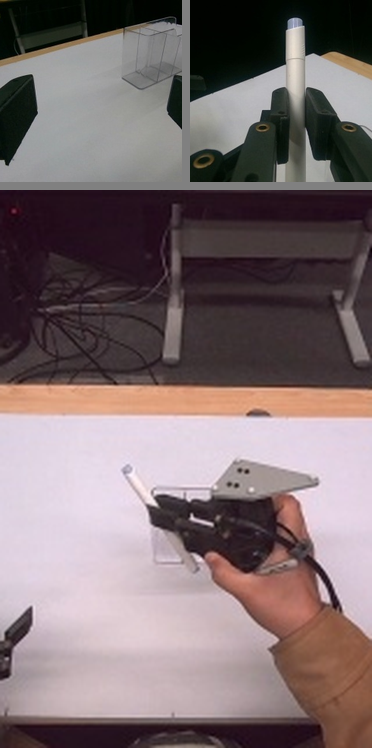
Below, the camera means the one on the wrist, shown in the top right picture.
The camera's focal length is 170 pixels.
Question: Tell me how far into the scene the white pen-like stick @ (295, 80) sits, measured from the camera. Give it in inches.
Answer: around 3.6 inches

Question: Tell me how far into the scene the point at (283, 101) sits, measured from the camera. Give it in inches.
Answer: around 3.1 inches

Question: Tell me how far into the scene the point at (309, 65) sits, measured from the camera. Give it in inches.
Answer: around 21.6 inches

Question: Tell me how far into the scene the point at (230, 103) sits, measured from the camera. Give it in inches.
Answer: around 16.8 inches

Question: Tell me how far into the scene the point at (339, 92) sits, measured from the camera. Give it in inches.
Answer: around 16.4 inches

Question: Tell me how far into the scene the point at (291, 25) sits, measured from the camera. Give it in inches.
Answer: around 3.8 inches

